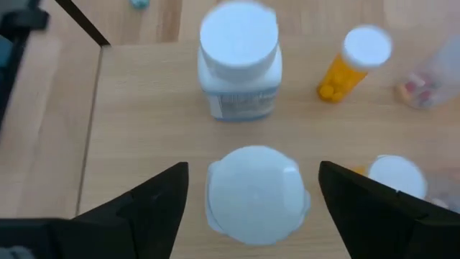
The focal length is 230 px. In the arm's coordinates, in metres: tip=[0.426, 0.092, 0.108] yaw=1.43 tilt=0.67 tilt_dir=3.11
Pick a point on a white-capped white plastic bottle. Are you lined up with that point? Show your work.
White-capped white plastic bottle: at (253, 194)
Where the gripper would land if lowered straight down: (253, 170)
Error right in the picture ≈ 0.000 m
Error up in the picture ≈ -0.011 m
Picture right, in the arm's axes = (cos(yaw), sin(yaw)) = (cos(1.43), sin(1.43)) = (0.140, 0.990)
Picture up, in the arm's axes = (-sin(yaw), cos(yaw)) = (-0.990, 0.140)
Move = error right × picture right + error up × picture up = 0.000 × (0.140, 0.990) + (-0.011) × (-0.990, 0.140) = (0.011, -0.002) m
New position = tip + move = (0.426, 0.092) + (0.011, -0.002) = (0.437, 0.090) m
Distance to move = √(0.011² + (-0.002)²) = 0.011 m
Lined up (within 0.02 m)? 0.011 < 0.02, so yes
